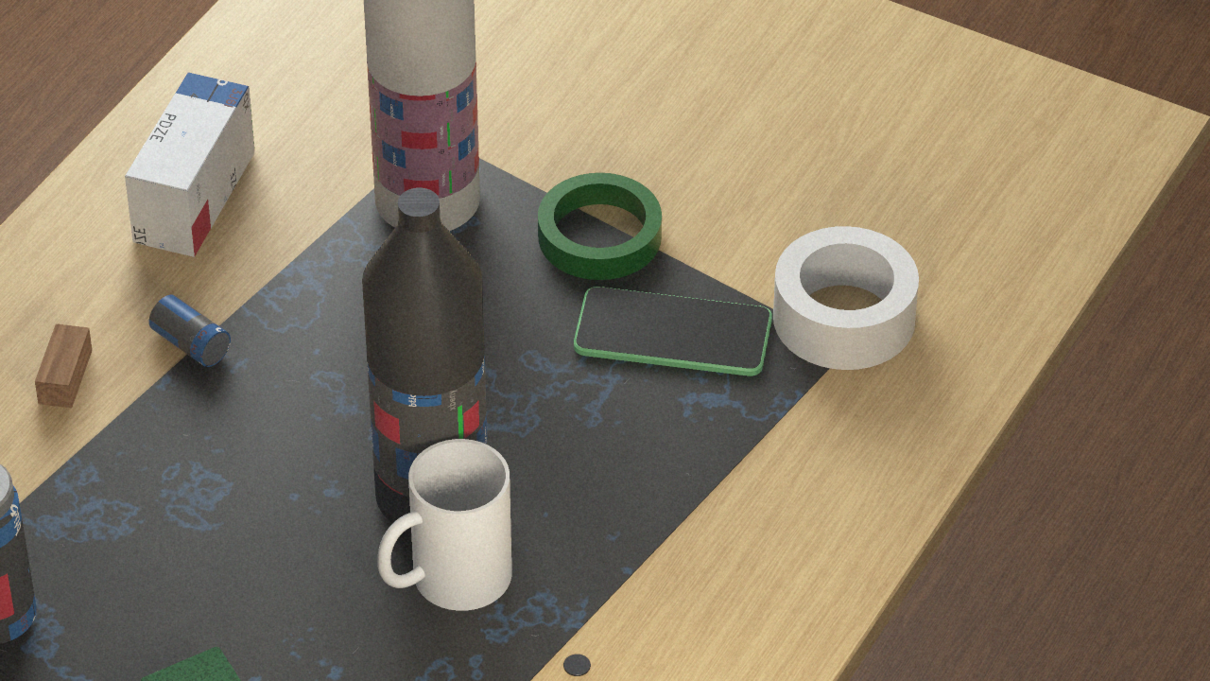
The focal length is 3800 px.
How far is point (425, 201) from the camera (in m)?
2.725
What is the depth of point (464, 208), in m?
3.144
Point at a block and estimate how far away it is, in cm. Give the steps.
Position in the image: (63, 365)
Opposite edges: (49, 405), (77, 326)
Apparent size = √((77 - 49)² + (405 - 326)²) = 84 px
Actual size ≈ 6.9 cm
Distance from the camera = focal length · actual size / apparent size = 3800 · 6.9 / 84 = 312.1 cm
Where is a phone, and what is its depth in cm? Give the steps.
Position in the image: (673, 331)
Opposite edges: (579, 319), (767, 342)
Apparent size = √((767 - 579)² + (342 - 319)²) = 189 px
Actual size ≈ 15.3 cm
Distance from the camera = focal length · actual size / apparent size = 3800 · 15.3 / 189 = 307.6 cm
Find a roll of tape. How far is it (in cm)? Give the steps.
Position in the image: (838, 327)
Opposite edges: (774, 292), (916, 303)
Apparent size = √((916 - 774)² + (303 - 292)²) = 142 px
Actual size ≈ 11.3 cm
Distance from the camera = focal length · actual size / apparent size = 3800 · 11.3 / 142 = 302.4 cm
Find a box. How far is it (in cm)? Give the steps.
Position in the image: (190, 164)
Opposite edges: (143, 244), (236, 83)
Apparent size = √((236 - 143)² + (244 - 83)²) = 186 px
Actual size ≈ 15.6 cm
Distance from the camera = focal length · actual size / apparent size = 3800 · 15.6 / 186 = 318.7 cm
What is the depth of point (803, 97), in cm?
326.5
